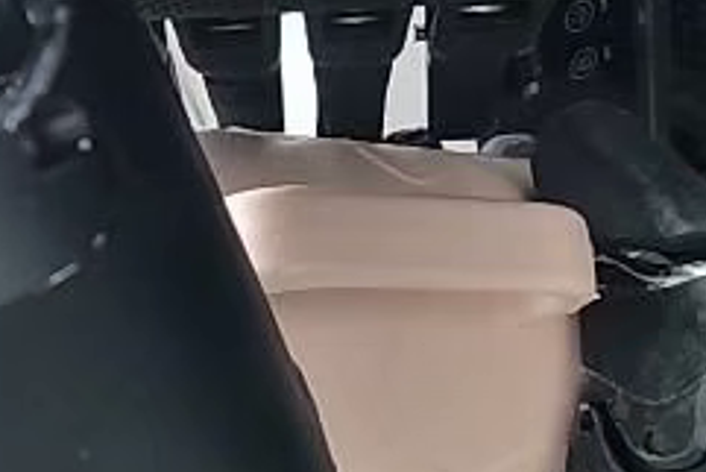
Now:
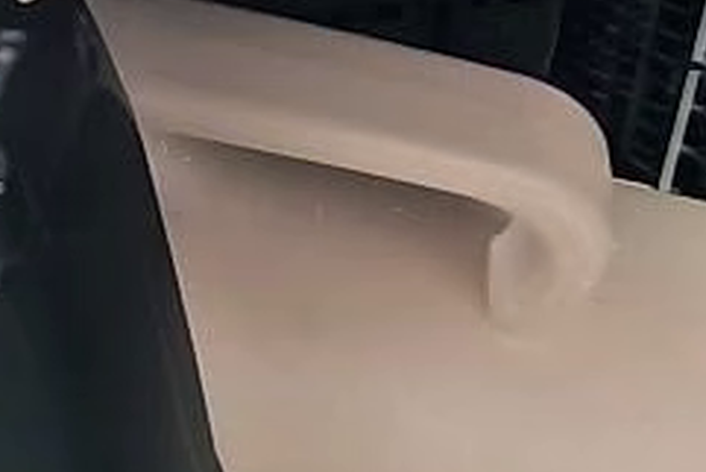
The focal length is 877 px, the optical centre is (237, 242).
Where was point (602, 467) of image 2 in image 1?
out of view
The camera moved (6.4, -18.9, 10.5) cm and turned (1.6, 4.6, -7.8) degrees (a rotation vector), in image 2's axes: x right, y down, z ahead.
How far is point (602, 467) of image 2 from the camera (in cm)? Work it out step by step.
In image 1: out of view, so can't triangulate
Depth by eye ≈ 10.1 cm
